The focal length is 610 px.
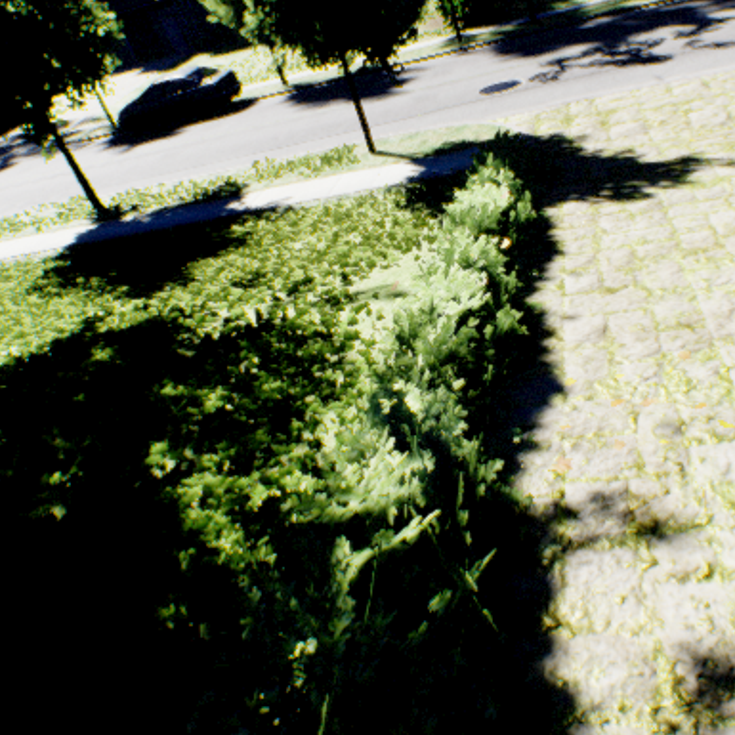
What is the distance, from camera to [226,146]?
17496 millimetres

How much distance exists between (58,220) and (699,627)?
1620 centimetres

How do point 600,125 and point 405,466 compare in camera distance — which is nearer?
point 405,466

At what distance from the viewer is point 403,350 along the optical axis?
474cm

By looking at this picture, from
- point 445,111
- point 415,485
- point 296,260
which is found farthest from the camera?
point 445,111

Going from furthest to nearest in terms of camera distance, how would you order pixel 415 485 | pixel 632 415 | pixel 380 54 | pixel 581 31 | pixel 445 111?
pixel 581 31 > pixel 445 111 > pixel 380 54 > pixel 632 415 > pixel 415 485

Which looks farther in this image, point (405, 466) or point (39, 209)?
point (39, 209)

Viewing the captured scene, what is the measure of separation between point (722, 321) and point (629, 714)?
10.1ft

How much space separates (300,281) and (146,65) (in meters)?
38.9

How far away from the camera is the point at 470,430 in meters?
4.04

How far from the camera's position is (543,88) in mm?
12942

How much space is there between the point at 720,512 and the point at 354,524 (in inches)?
75.0

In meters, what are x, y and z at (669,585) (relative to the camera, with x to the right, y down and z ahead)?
(1.45, 1.02, 2.91)

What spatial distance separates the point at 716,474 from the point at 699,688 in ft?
3.99

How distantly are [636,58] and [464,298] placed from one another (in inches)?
461

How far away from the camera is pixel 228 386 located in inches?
210

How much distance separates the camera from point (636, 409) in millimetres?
3958

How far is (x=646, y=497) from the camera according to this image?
3364 mm

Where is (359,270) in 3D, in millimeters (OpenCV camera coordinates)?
(-61, -1219, 7456)

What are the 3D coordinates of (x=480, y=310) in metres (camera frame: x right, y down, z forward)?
(0.98, -0.50, 5.11)

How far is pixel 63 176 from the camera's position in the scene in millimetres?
20551

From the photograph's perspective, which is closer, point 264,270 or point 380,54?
point 264,270

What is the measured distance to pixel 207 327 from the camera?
6.65 m
